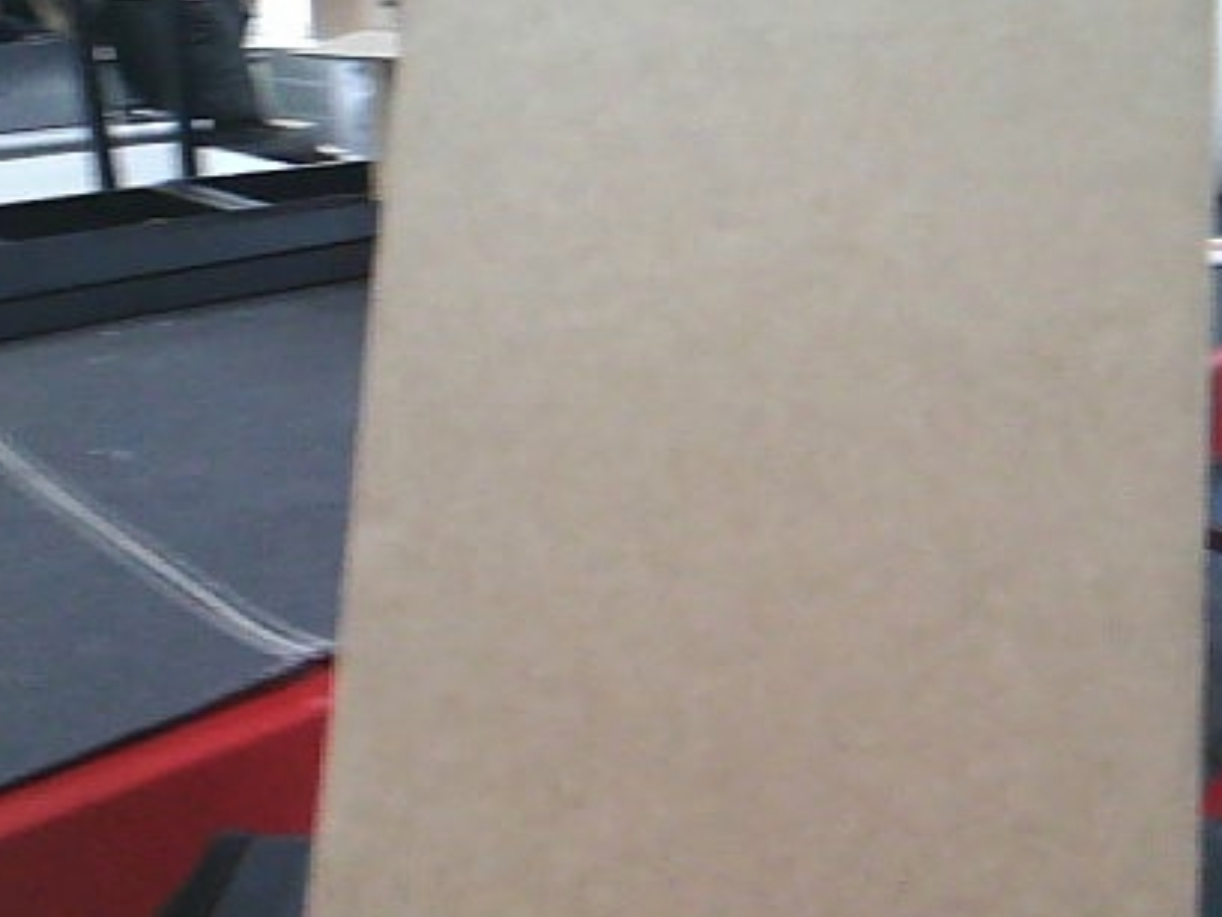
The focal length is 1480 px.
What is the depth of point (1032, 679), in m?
0.08
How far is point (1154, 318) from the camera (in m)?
0.09
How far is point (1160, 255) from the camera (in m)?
0.09
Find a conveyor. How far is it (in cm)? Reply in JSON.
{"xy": [34, 574], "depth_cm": 87.7}
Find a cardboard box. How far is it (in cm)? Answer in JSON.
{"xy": [778, 515], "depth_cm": 8.3}
